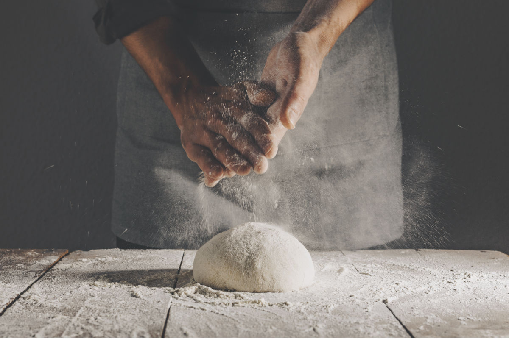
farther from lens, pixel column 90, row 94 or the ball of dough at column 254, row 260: pixel column 90, row 94
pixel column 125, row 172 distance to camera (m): 1.4
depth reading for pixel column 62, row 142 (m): 1.5
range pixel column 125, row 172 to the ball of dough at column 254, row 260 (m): 0.4
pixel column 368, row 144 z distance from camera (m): 1.3
